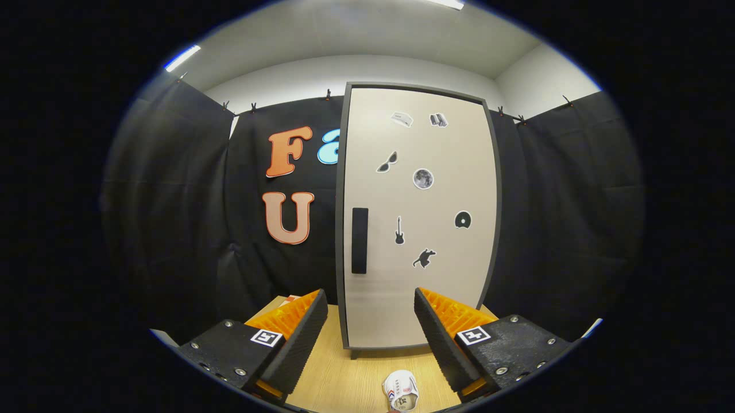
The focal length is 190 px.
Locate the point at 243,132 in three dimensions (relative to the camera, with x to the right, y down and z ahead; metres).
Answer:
(-0.839, -0.610, 0.897)

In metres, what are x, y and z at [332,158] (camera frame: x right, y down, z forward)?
(-0.201, -0.327, 0.905)

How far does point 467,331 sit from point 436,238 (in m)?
0.303

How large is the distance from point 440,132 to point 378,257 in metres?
0.329

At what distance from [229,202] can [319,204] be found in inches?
23.25

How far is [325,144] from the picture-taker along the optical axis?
2.975ft

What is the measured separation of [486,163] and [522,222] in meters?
0.937

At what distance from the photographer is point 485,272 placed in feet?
1.209

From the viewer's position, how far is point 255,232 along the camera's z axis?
916mm

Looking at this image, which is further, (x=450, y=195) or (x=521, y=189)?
(x=521, y=189)

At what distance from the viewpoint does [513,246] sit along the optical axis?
37.11 inches

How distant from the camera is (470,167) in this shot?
357mm

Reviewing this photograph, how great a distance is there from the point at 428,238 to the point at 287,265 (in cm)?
84.6

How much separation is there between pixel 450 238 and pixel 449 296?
0.521 ft

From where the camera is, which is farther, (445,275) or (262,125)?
(262,125)

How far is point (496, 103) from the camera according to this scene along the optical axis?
98.1cm

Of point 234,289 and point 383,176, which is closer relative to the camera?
point 383,176

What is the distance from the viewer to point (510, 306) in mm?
893

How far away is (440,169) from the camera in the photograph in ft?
1.167

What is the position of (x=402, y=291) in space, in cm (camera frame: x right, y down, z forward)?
(6.4, 18.8, 36.3)

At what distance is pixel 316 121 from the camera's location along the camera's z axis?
0.906 metres
